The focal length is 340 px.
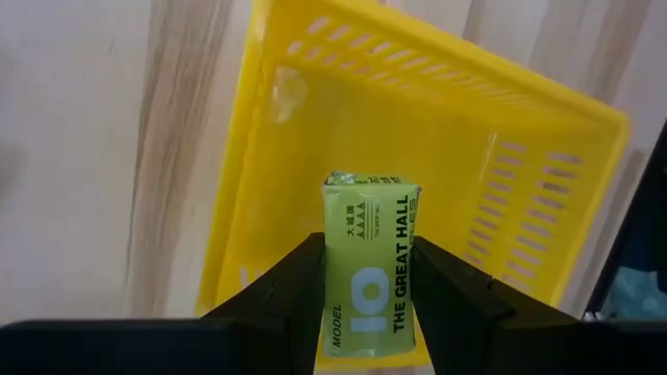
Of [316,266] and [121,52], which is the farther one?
[121,52]

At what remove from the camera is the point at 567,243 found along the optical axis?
185mm

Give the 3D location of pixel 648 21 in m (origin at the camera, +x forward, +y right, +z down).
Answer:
(0.265, 0.247, -0.135)

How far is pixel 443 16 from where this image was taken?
7.71 inches

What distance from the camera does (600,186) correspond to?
0.18 meters

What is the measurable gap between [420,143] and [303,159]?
2.86 inches

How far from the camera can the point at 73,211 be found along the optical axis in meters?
0.15

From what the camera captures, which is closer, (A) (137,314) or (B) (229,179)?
(B) (229,179)

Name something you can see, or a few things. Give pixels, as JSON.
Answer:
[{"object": "open yellow tray", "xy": [542, 136]}]

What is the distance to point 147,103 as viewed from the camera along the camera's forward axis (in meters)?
0.15

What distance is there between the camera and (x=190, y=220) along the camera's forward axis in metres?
0.17

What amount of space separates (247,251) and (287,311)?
120 mm

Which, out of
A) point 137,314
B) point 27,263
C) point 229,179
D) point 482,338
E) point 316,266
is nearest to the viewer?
point 482,338

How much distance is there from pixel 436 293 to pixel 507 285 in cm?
1.6

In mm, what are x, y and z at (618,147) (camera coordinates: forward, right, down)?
(177, 149, -24)

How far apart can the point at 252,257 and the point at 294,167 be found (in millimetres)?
52

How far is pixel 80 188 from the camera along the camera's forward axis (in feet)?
0.50

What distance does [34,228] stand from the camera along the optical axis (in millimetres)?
150
